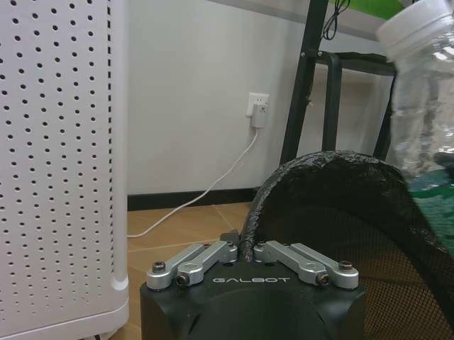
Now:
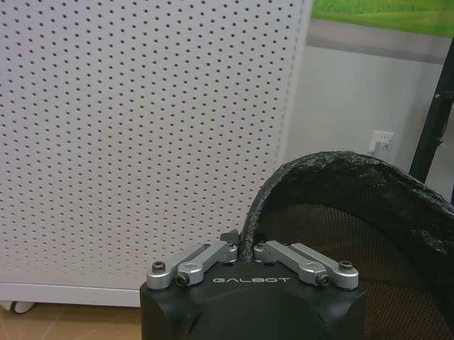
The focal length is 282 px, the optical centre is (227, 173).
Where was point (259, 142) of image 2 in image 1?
[78, 105]
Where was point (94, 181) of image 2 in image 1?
out of view
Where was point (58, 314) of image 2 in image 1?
out of view
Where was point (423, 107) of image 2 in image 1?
[292, 67]
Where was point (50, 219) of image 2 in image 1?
out of view
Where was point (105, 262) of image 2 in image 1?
out of view
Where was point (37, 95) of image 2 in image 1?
out of view
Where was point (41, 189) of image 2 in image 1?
out of view
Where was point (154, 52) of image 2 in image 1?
out of view
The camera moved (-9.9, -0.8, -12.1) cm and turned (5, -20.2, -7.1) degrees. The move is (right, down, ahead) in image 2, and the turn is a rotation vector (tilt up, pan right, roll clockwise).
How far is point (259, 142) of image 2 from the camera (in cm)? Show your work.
Same point in image 1: (78, 105)
Lens distortion: small
Without the rotation = (78, 105) rotated by (-5, 20.2, 7.1) degrees = (197, 126)
Shift in x = 197 - 259 = -62 px
Pixels from centre = 197 - 227 = -30 px
Depth = (focal length * move right - pixels from centre * move ahead) / shift = (282 * (-9.9) - (-30) * (-12.1)) / (-62) = (-2791.8 - 363) / (-62) = -3154.8 / (-62) = 50.9 cm
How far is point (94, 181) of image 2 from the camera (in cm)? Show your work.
Same point in image 1: out of view, so can't triangulate
Depth: about 49.9 cm
